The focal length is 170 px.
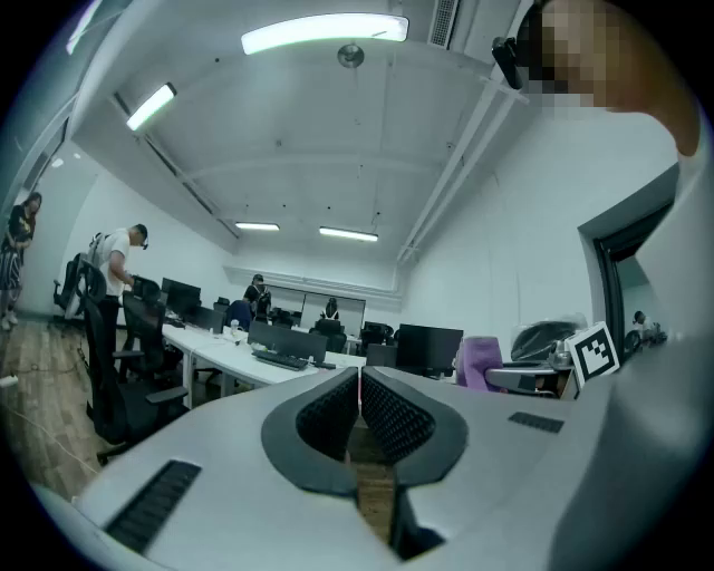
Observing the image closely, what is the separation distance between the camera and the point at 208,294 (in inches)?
148.58

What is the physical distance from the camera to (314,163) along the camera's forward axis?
2.395 metres

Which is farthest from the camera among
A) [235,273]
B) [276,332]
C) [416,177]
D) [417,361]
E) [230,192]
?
[235,273]

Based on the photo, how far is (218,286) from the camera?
4166mm

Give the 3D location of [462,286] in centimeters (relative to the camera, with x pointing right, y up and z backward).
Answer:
(126.1, -0.7, -187.0)

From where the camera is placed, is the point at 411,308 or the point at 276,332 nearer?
the point at 276,332

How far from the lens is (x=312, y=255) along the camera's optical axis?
184.51 inches

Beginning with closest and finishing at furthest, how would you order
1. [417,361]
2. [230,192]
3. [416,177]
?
[417,361] < [416,177] < [230,192]

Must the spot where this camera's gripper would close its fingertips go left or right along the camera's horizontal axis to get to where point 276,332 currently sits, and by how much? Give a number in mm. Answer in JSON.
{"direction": "left", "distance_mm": 796}

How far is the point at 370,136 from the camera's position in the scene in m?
1.870

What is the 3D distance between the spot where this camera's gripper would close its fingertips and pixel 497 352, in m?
0.241

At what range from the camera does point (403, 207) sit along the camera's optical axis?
3108mm

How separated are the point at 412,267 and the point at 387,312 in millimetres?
1403

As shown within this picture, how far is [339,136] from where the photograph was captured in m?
1.918

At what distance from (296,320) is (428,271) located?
3.670m

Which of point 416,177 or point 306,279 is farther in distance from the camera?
point 306,279

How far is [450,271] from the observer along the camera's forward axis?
7.368 feet

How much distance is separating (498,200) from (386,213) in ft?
7.608

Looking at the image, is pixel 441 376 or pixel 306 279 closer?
pixel 441 376

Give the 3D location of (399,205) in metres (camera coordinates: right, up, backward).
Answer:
(0.802, 1.570, -3.077)

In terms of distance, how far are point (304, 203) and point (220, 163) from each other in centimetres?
189.0

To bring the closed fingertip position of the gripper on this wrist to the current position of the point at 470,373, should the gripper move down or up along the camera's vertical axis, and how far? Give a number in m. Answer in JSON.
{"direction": "down", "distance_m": 0.082}

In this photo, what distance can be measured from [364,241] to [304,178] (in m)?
2.260

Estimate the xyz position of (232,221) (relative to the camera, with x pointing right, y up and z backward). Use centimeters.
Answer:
(-377.9, 192.3, -416.9)

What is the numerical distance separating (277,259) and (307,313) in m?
1.865

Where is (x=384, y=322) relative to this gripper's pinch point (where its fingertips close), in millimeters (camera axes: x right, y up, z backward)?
(679, -966, -4376)

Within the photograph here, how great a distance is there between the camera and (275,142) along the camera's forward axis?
1979mm
